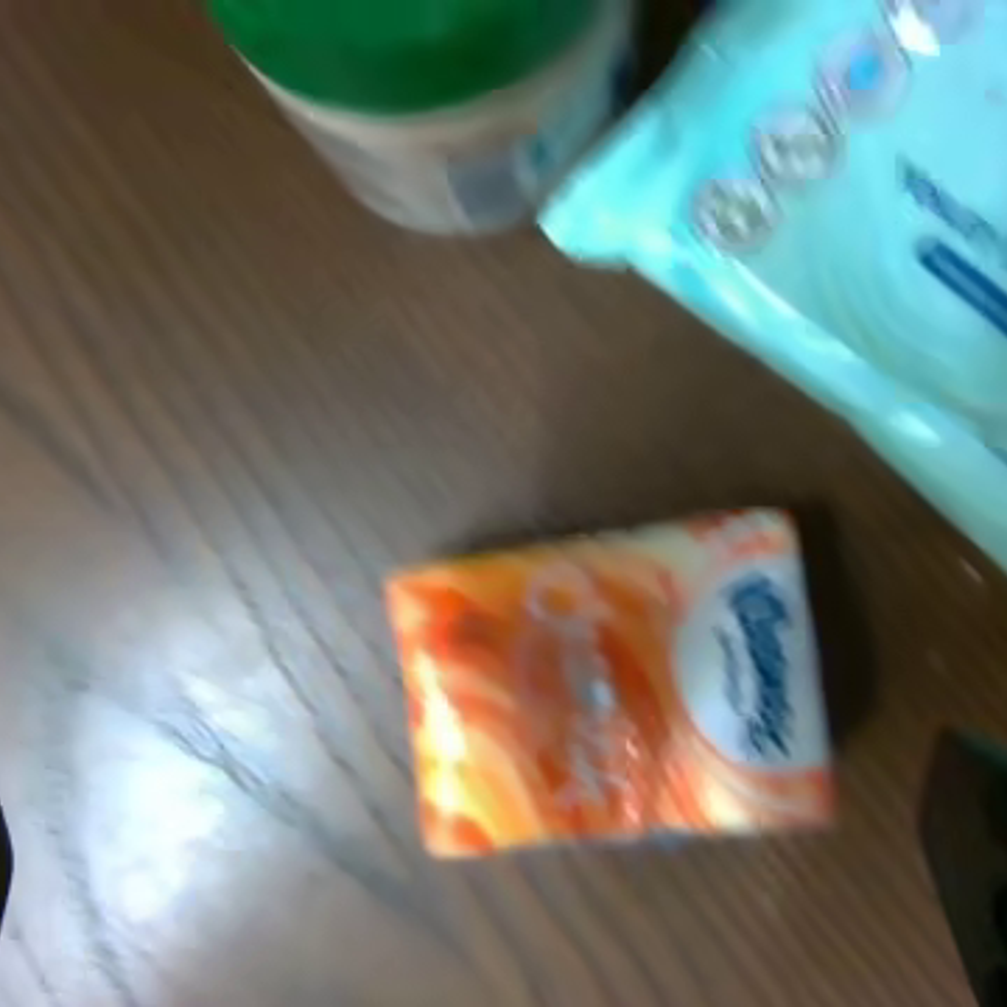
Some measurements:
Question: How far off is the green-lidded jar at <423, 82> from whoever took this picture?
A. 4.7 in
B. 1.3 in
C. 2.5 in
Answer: A.

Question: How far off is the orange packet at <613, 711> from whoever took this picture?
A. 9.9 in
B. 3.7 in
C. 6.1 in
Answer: C.

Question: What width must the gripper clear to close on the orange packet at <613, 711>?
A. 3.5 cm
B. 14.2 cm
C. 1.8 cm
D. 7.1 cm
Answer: D.

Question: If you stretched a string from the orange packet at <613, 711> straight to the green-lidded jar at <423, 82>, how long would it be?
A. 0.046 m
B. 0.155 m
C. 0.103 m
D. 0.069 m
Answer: C.

